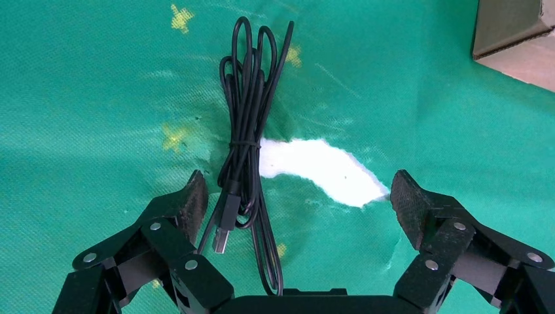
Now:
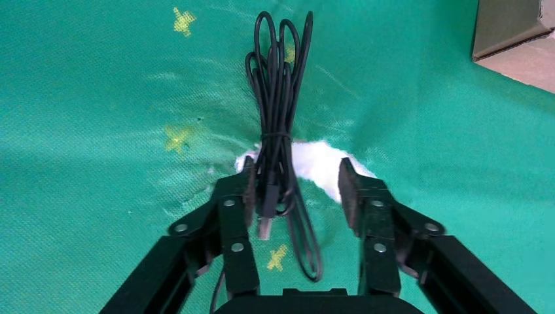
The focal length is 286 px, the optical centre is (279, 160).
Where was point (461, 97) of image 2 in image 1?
[461, 96]
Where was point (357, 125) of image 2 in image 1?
[356, 124]
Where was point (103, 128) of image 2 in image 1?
[99, 126]
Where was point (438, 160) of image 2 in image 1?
[438, 159]
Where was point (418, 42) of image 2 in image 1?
[418, 41]
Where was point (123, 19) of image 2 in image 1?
[120, 17]
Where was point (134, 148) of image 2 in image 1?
[131, 146]
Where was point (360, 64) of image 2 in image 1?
[360, 62]
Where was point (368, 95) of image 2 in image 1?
[367, 93]
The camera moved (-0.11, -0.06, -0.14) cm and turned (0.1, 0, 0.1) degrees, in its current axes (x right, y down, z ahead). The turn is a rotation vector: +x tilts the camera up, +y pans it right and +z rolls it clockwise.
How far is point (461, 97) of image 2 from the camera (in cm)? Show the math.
In image 1: (461, 96)
Lens distortion: small
Corrected for the turn = (461, 96) rotated by (-0.1, 0, -0.1) degrees = (461, 96)
Shift in y = 96 - 97 = -1 px, too small to triangulate
Estimated depth: about 21.9 cm
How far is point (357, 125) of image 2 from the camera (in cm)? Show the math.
In image 1: (356, 124)
Lens distortion: small
Corrected for the turn = (356, 124) rotated by (-0.1, 0, -0.1) degrees = (356, 124)
Shift in x = 356 - 357 = -1 px, too small to triangulate
Estimated depth: about 19.6 cm
